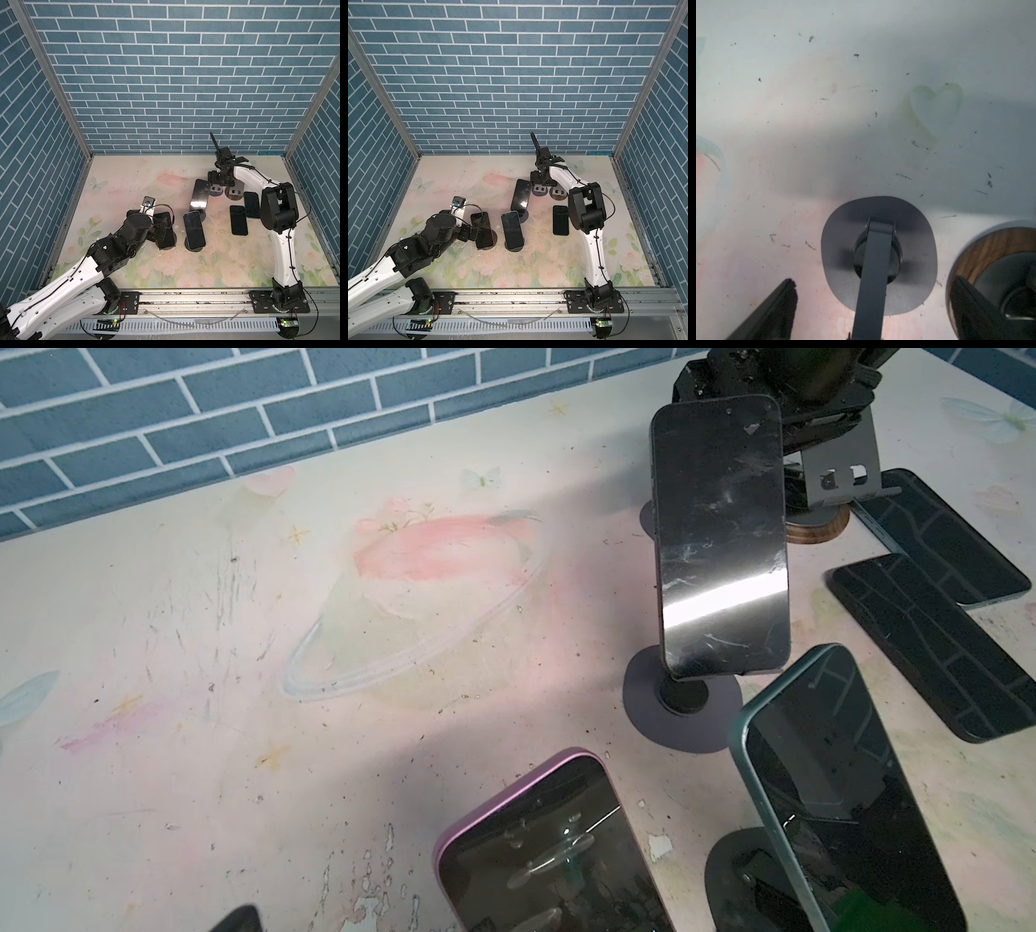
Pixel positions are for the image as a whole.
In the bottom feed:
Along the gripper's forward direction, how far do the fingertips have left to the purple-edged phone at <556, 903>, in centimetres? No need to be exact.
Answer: 5 cm
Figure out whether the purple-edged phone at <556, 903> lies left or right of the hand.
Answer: right
